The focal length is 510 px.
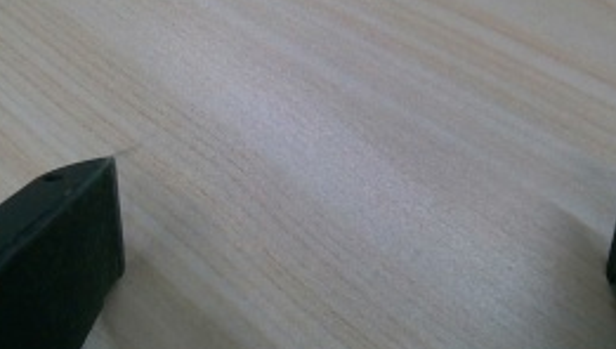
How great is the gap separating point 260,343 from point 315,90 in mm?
54

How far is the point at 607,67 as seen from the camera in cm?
11.7

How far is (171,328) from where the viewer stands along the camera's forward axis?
9.5 centimetres

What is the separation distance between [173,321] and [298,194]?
0.110 ft

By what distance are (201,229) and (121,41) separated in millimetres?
52

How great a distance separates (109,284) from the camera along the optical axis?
0.091 meters

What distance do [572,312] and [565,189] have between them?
0.081 ft

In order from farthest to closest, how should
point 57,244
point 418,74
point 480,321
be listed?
point 418,74 → point 480,321 → point 57,244

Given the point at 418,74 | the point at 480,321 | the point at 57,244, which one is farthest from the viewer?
the point at 418,74

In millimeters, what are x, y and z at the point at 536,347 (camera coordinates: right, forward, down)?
(41, 93, 31)

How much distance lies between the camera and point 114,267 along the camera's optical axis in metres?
0.096

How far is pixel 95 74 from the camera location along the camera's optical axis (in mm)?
117

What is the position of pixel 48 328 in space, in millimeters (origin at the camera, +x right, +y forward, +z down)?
(-31, 63, 19)

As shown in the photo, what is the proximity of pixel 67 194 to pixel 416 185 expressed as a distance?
0.217 ft

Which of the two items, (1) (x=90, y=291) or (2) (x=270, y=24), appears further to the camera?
(2) (x=270, y=24)

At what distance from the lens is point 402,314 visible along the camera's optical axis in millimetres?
96

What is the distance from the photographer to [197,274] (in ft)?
0.325

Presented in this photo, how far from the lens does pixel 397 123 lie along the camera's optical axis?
0.111 m

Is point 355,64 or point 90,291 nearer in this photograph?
point 90,291

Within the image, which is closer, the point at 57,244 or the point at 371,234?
the point at 57,244

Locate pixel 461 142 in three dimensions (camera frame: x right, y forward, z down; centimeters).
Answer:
(3.3, 10.9, -0.7)

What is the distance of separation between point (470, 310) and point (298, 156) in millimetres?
45

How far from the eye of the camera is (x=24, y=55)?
11.9 cm
